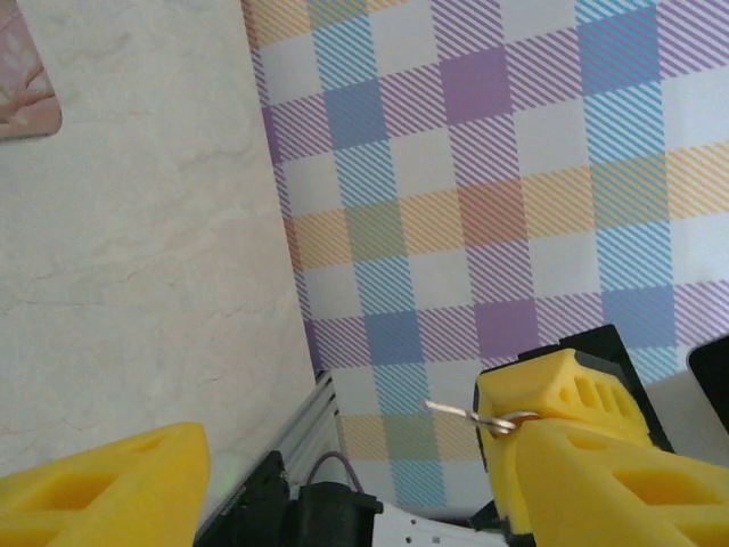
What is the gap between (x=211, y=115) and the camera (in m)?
0.516

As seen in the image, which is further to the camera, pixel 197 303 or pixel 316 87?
pixel 316 87

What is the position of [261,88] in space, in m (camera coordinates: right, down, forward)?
(-0.151, -0.291, 0.696)

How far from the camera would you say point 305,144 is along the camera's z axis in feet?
2.278

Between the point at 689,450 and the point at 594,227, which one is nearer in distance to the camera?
the point at 689,450

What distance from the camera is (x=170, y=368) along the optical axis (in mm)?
409

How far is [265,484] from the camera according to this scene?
52.1 cm

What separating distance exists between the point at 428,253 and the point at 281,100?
1.074ft

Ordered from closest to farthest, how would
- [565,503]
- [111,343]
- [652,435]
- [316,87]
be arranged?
1. [565,503]
2. [652,435]
3. [111,343]
4. [316,87]

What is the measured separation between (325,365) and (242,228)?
1.023 ft

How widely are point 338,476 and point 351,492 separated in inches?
13.34

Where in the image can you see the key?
[455,408]

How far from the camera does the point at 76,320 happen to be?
0.326 m

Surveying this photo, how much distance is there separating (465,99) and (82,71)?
461 millimetres

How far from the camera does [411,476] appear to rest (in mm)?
765

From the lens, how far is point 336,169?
689 millimetres

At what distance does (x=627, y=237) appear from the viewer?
59.6 cm

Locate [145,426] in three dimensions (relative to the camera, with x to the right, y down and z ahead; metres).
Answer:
(-0.179, 0.127, 0.373)
